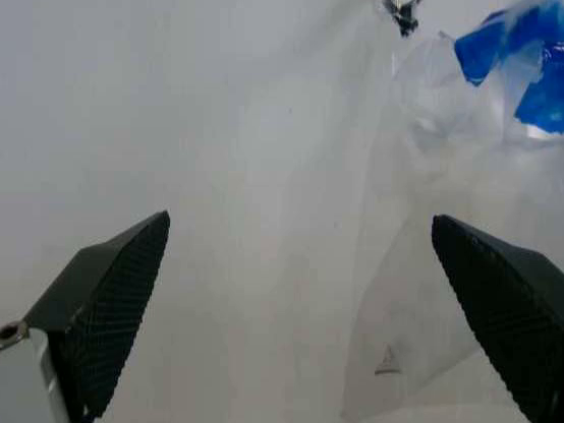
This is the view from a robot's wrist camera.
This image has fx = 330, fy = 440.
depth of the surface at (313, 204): 0.493 metres
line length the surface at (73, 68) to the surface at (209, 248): 0.241 metres
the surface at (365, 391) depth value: 0.556 metres
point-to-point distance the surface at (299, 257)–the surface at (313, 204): 0.063 metres
